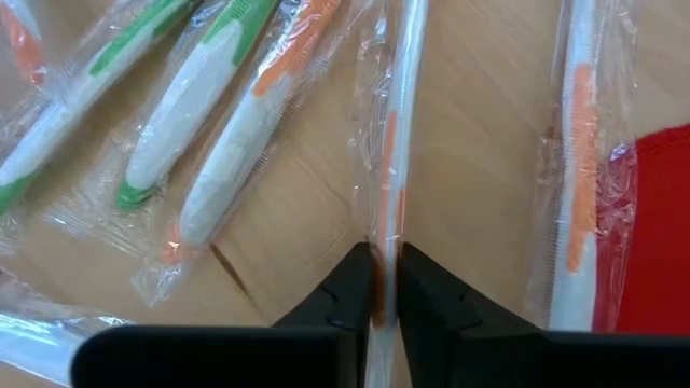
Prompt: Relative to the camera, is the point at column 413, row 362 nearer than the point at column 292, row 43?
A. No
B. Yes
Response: B. Yes

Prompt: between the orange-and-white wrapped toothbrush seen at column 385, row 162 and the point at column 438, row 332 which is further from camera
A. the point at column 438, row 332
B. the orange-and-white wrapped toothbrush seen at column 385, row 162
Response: B. the orange-and-white wrapped toothbrush seen at column 385, row 162

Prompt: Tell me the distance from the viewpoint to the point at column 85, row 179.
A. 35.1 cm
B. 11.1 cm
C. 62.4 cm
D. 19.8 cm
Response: B. 11.1 cm

